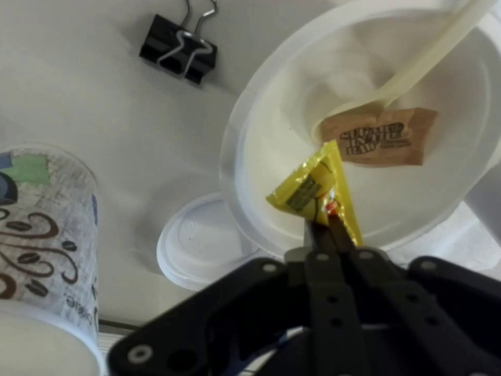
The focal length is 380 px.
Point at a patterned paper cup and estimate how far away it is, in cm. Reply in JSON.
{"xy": [8, 224], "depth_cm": 15.1}
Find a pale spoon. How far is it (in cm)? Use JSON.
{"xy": [433, 60], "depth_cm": 16.6}
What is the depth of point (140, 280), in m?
0.290
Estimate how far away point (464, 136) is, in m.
0.212
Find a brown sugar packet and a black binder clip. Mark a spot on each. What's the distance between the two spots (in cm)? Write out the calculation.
Brown sugar packet: at (384, 138), depth ≈ 22.5 cm
Black binder clip: at (177, 55), depth ≈ 18.5 cm
Gap across the image ≈ 11.8 cm
Depth gap = 22.5 - 18.5 = 4.0 cm
Straight-line distance = √(gap across the image² + depth gap²) = √(11.8² + 4.0²) = 12.5 cm
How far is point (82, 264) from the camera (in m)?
0.163
